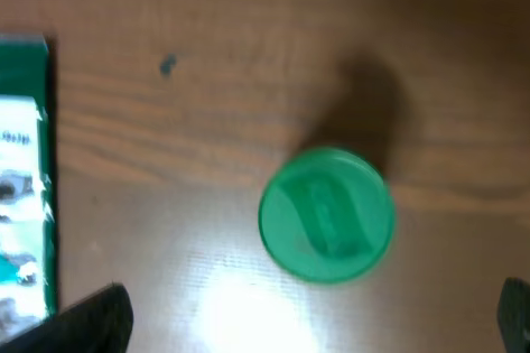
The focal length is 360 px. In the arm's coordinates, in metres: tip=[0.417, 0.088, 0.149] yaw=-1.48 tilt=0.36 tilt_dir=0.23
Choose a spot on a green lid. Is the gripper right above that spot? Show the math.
Green lid: at (327, 204)
Spot straight below the gripper: (316, 241)
Offset right in the picture ≈ 0.005 m
Offset up in the picture ≈ 0.019 m
Picture right, in the arm's axes = (cos(yaw), sin(yaw)) = (cos(-1.48), sin(-1.48)) = (0.091, -0.996)
Picture up, in the arm's axes = (-sin(yaw), cos(yaw)) = (0.996, 0.091)
Move = offset right × picture right + offset up × picture up = 0.005 × (0.091, -0.996) + 0.019 × (0.996, 0.091) = (0.019, -0.003) m
Target = tip + move = (0.417, 0.088) + (0.019, -0.003) = (0.436, 0.085) m
Distance to move = √(0.019² + (-0.003)²) = 0.019 m
Lined up (within 0.02 m)? 0.019 < 0.02, so yes
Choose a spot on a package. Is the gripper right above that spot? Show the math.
Package: at (3, 221)
Spot straight below the gripper: (316, 241)
Offset right in the picture ≈ -0.228 m
Offset up in the picture ≈ -0.007 m, after correcting for the viewing angle (in raw pixels, the point is above the landing spot)
Picture right, in the arm's axes = (cos(yaw), sin(yaw)) = (cos(-1.48), sin(-1.48)) = (0.091, -0.996)
Picture up, in the arm's axes = (-sin(yaw), cos(yaw)) = (0.996, 0.091)
Move = offset right × picture right + offset up × picture up = -0.228 × (0.091, -0.996) + (-0.007) × (0.996, 0.091) = (-0.028, 0.226) m
Target = tip + move = (0.417, 0.088) + (-0.028, 0.226) = (0.389, 0.314) m
Distance to move = √((-0.028)² + 0.226²) = 0.228 m
Lined up (within 0.02 m)? 0.228 ≥ 0.02, so no
